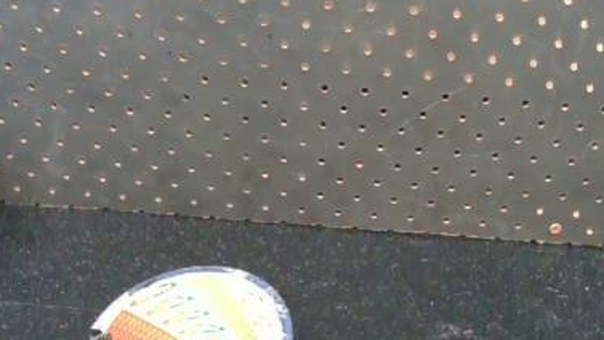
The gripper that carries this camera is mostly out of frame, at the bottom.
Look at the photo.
The pegboard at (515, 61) lies roughly 26.2 centimetres from the fingertips.
Laterally, the tape roll lies away from the gripper tips by 8.6 centimetres to the left.
Along the tool axis, the tape roll sits beyond the tool tip by 13.0 centimetres.
